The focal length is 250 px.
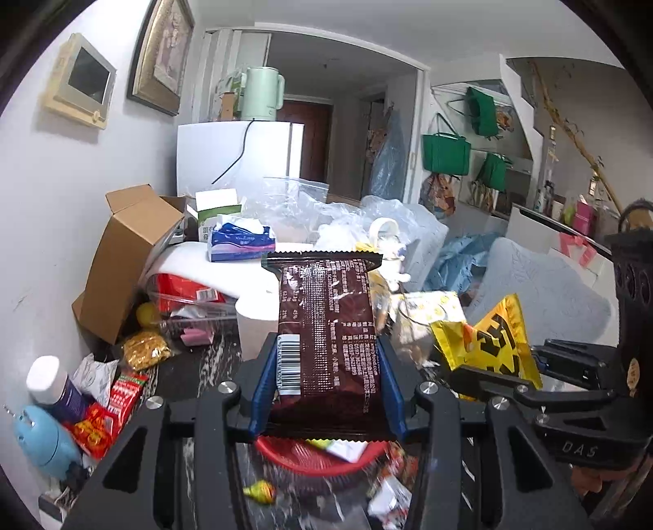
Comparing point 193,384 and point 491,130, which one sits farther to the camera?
point 491,130

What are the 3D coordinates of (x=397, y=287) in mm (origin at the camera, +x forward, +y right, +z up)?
(544, 161, -25)

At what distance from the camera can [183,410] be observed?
6.7 cm

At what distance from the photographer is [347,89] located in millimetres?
2638

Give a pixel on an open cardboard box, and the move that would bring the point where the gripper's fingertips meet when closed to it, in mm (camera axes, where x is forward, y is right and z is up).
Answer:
(127, 257), offset (160, -299, 63)

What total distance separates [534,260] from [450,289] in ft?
3.507

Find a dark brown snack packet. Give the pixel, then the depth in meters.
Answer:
(327, 326), 0.111 meters

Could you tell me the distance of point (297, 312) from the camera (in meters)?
0.115

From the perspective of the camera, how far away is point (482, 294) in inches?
25.36

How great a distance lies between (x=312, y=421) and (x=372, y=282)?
27.8cm

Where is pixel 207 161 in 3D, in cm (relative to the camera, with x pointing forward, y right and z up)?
(80.9, -45.2, 43.8)

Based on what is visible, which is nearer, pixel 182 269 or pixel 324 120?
pixel 182 269

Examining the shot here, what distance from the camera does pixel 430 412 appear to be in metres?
0.068

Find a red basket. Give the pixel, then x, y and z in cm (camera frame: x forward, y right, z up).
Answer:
(310,455), at (25.2, -1.8, -22.2)

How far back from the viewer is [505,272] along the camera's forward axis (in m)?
0.587

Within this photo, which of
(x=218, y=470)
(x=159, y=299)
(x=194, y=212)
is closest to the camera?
(x=218, y=470)

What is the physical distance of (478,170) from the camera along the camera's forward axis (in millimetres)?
1990

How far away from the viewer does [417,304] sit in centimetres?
51.1

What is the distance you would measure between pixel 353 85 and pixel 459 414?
3363 mm

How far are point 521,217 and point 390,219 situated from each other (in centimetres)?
142.6
